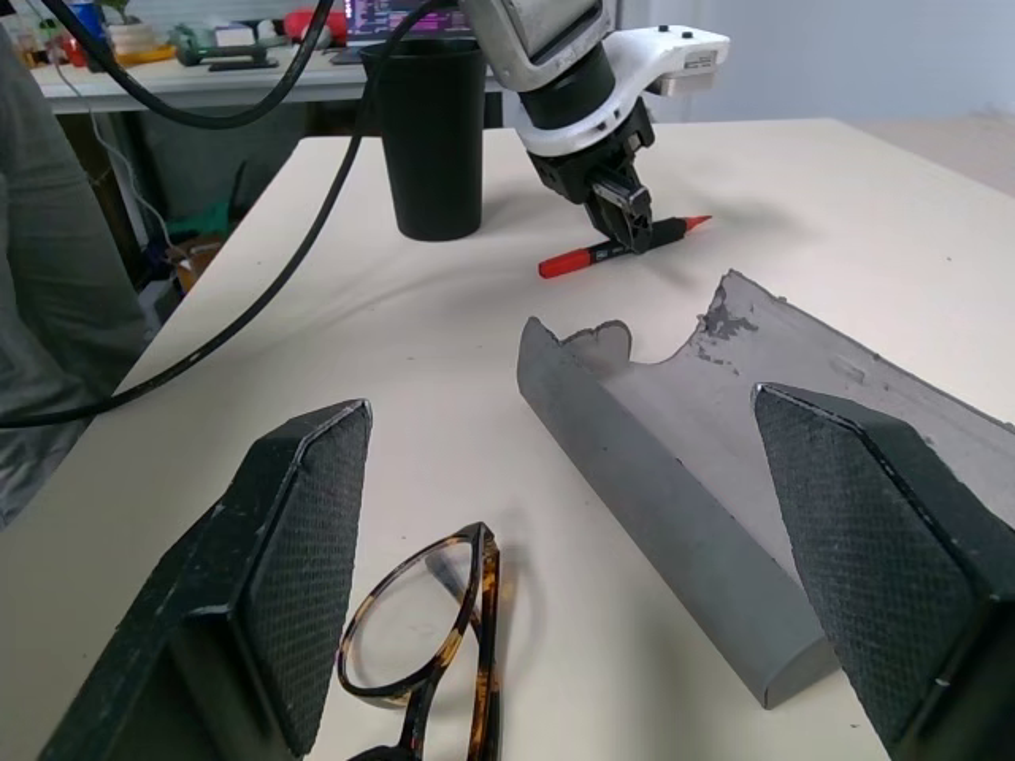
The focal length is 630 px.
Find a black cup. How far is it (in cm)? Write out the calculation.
Pixel: (424, 133)
Opposite edges: (381, 137), (481, 137)
Apparent span = 481 - 381 = 100 px
Real span ≈ 6.3 cm
Depth = focal length * real span / apparent span = 630 * 6.3 / 100 = 39.7 cm
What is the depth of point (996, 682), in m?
0.06
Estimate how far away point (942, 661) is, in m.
0.06
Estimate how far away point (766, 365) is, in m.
0.26
